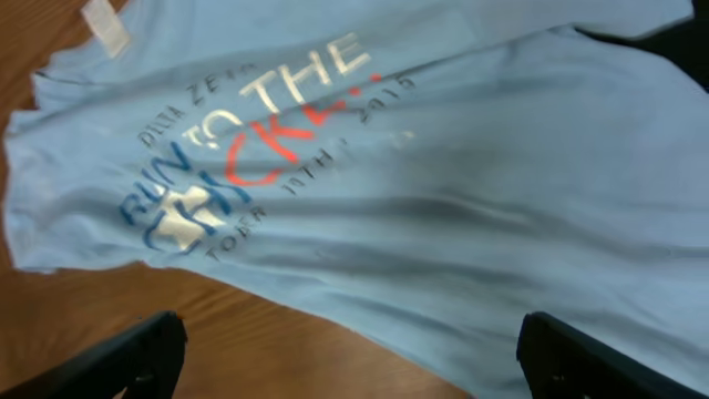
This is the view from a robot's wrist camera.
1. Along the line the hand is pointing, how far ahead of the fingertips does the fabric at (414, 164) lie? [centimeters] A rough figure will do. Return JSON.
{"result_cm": 21}
